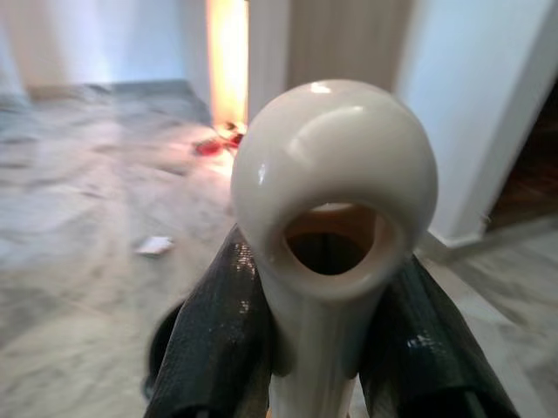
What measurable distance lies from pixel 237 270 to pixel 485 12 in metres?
1.215

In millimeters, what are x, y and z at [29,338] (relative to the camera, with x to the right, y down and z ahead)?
(-657, 340, 919)

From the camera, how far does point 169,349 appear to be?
6.1 centimetres

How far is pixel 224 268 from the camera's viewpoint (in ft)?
0.226

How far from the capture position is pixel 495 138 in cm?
101.7

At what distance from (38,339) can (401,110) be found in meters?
1.139

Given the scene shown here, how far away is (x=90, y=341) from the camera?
92.0 cm

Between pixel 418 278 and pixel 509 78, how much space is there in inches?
43.81

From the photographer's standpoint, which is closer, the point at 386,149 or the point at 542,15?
the point at 386,149

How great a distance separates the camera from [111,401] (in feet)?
2.705

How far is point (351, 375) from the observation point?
0.078 metres

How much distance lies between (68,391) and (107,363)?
9.5cm

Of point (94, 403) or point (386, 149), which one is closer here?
point (386, 149)

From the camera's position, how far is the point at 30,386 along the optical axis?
0.842m

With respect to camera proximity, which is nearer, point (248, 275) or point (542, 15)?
point (248, 275)

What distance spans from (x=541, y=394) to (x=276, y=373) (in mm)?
1103

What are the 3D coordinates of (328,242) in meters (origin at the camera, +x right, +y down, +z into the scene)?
(0.008, 0.006, 0.063)

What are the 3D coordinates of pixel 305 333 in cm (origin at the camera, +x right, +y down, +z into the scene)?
(0.4, 2.2, 6.3)

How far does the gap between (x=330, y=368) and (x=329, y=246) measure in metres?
0.027

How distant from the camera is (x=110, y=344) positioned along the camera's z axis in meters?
0.916

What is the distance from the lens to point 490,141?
101.9cm
